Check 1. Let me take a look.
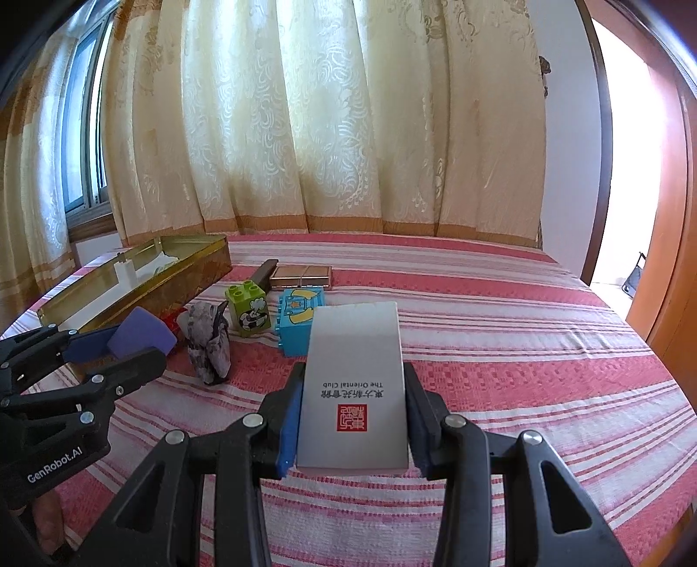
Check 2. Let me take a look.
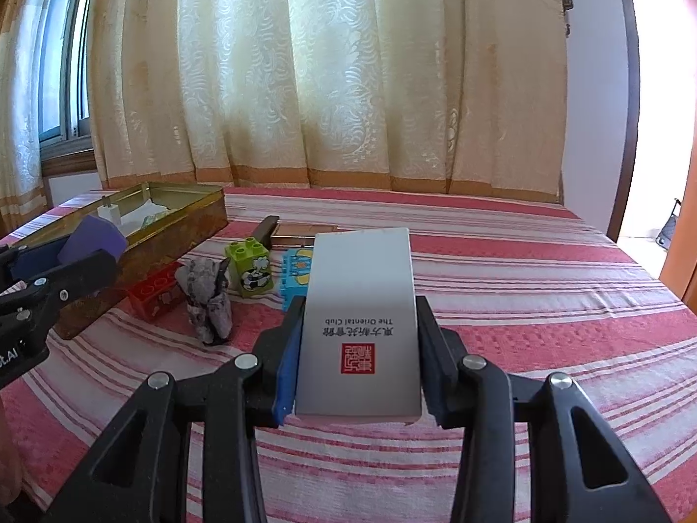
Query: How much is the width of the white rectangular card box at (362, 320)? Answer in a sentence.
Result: The white rectangular card box at (362, 320) is roughly 1.6 inches across.
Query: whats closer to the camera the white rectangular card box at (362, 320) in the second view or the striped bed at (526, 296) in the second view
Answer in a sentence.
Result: Of the white rectangular card box at (362, 320) in the second view and the striped bed at (526, 296) in the second view, the one in front from the camera's view is the white rectangular card box.
